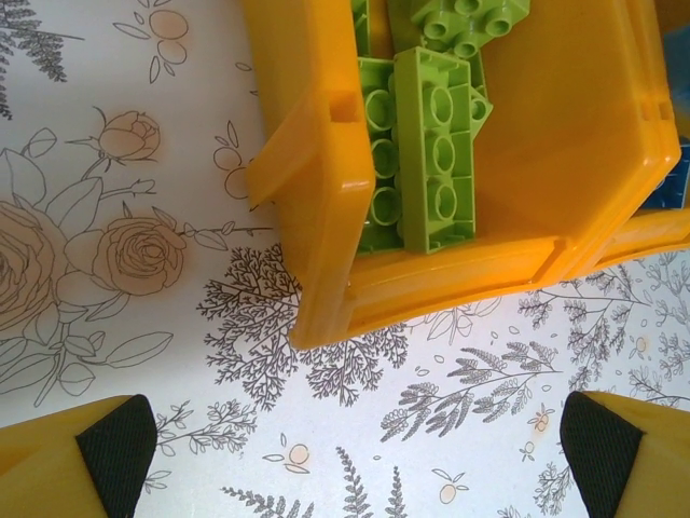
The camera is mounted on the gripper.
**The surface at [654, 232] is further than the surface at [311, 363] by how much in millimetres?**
Just about 41 mm.

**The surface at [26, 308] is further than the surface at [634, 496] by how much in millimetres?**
Just about 52 mm.

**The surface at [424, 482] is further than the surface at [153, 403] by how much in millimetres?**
Just about 42 mm.

